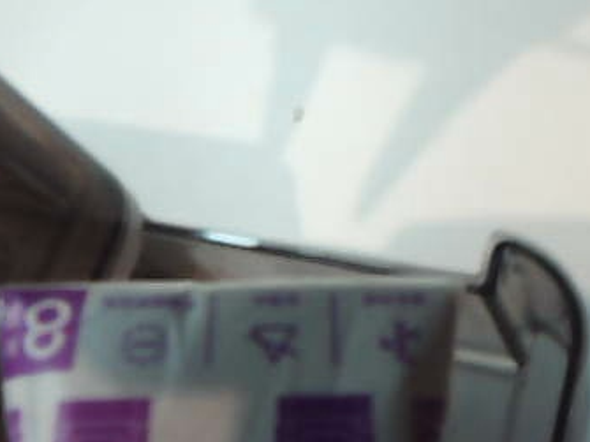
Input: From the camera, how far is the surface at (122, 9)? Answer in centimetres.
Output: Roughly 34.6 cm
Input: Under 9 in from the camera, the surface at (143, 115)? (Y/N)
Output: N
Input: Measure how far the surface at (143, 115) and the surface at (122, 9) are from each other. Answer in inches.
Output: Roughly 2.4 in
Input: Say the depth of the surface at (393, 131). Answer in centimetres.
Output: Roughly 26.4 cm
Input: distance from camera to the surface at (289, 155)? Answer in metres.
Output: Roughly 0.276 m
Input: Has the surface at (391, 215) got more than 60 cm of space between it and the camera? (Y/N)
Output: N
